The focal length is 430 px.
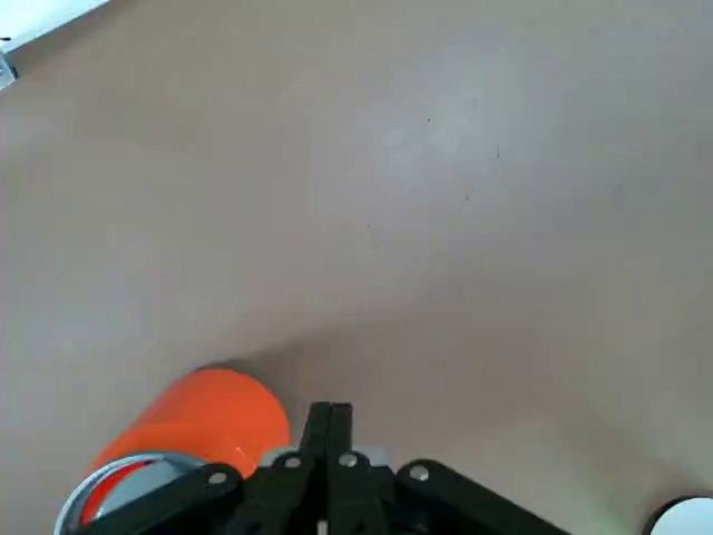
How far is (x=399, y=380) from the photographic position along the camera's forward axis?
1.851ft

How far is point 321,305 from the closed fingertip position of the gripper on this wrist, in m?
0.396

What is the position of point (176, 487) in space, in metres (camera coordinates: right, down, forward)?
(-0.042, 0.050, 0.099)

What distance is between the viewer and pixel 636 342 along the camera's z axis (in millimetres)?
580

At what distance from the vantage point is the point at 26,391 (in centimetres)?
53.4

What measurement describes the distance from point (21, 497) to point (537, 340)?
0.691 meters

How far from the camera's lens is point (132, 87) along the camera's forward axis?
1.685 ft

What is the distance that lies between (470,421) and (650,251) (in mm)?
330

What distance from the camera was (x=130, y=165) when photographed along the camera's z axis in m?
0.521

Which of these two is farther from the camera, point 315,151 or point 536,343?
point 536,343

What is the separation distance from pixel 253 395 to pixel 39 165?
1.238ft

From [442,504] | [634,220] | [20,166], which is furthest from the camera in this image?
[634,220]

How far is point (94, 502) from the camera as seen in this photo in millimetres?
350

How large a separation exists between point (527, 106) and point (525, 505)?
0.535 m

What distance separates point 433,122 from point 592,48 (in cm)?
22.3

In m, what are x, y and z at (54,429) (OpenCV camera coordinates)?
(-0.383, 0.202, 0.540)

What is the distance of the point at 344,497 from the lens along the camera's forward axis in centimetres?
8.5

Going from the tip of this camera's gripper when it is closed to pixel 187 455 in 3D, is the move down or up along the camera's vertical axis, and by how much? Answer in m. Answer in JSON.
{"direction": "down", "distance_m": 0.100}

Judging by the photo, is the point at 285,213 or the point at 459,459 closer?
the point at 285,213

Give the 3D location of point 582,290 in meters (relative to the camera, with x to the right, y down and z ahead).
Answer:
(0.297, 0.028, 0.569)

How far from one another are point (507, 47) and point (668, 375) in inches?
19.24

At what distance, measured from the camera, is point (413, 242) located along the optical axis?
550 millimetres

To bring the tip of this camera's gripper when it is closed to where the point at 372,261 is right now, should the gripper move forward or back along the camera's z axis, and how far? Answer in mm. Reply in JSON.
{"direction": "forward", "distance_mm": 393}

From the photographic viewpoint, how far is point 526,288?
22.20 inches

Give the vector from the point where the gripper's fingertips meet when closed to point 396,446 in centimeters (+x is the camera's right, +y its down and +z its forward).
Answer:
(5.9, 18.0, 41.5)

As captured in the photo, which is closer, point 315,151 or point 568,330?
point 315,151

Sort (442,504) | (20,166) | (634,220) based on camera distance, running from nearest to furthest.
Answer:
(442,504) → (20,166) → (634,220)
